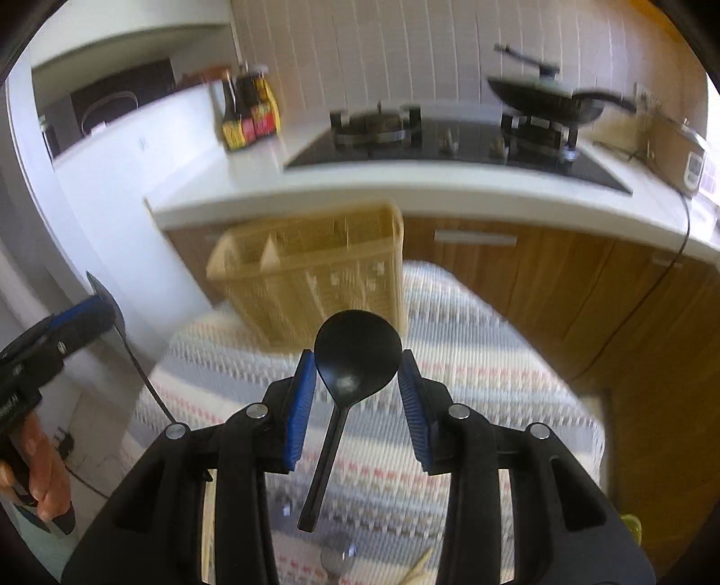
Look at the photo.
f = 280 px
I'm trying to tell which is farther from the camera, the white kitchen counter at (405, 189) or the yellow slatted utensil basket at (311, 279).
The white kitchen counter
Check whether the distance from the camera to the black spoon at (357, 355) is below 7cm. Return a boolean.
False
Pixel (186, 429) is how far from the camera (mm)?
64mm
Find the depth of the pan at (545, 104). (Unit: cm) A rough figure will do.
36cm
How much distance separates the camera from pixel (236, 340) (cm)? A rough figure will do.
36cm
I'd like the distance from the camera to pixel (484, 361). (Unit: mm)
285mm
